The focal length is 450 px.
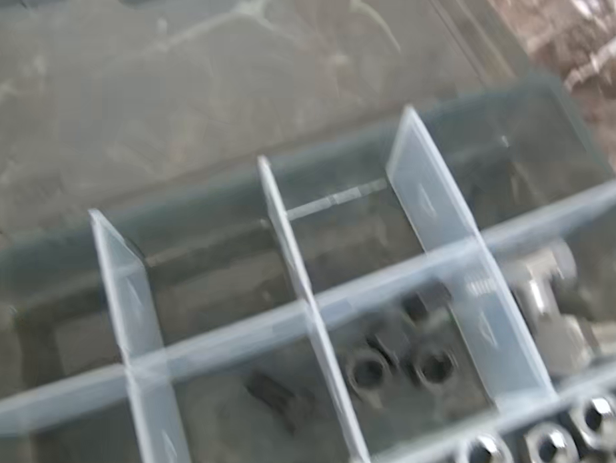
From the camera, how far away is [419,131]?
19.8cm

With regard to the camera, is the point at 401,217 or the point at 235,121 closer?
the point at 401,217

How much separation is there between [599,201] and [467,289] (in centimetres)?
6.6

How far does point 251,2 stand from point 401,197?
0.163 m

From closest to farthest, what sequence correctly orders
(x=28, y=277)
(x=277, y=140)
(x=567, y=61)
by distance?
(x=28, y=277), (x=277, y=140), (x=567, y=61)

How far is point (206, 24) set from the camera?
301 mm

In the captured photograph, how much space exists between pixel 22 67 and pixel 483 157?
11.13 inches

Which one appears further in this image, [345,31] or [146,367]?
[345,31]

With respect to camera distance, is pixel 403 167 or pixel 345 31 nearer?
pixel 403 167

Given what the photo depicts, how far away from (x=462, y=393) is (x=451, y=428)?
17 millimetres

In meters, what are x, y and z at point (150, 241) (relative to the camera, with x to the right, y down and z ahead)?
(-0.078, 0.005, 0.224)

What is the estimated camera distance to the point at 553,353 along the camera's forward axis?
19.1 centimetres

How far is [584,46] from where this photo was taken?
29.4cm

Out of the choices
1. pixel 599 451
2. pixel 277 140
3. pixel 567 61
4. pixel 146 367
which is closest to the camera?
pixel 146 367

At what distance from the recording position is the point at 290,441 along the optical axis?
0.204 m

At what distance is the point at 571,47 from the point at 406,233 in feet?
0.537

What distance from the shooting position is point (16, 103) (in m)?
0.280

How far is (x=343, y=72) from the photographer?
28.7 cm

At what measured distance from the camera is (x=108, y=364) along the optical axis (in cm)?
21.7

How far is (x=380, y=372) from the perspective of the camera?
0.680 feet

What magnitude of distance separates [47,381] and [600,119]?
0.333 meters

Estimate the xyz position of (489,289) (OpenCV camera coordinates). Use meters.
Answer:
(0.074, 0.023, 0.182)

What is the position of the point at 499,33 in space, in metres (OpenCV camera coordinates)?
(0.105, -0.100, 0.259)
